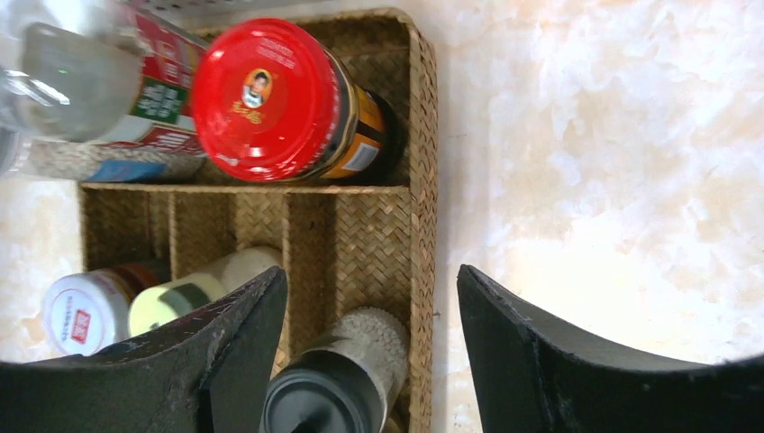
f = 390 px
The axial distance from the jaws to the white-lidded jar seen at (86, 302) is 4 centimetres.
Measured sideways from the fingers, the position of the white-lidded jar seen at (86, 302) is 18 centimetres to the left.
